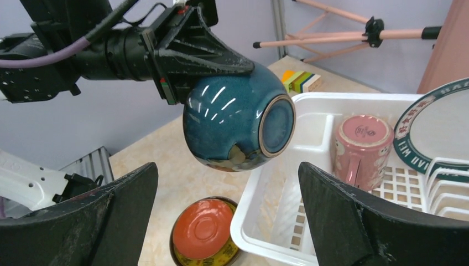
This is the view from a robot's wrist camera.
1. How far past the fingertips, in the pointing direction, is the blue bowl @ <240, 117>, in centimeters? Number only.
6.0
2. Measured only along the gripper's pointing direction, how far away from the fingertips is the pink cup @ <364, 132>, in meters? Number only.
0.170
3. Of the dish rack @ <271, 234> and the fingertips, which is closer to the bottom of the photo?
the dish rack @ <271, 234>
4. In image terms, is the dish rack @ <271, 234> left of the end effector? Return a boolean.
false
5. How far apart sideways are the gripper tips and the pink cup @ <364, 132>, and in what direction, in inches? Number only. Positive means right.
+8.4
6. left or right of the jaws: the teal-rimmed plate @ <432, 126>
right
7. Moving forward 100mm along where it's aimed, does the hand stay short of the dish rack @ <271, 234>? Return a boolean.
false
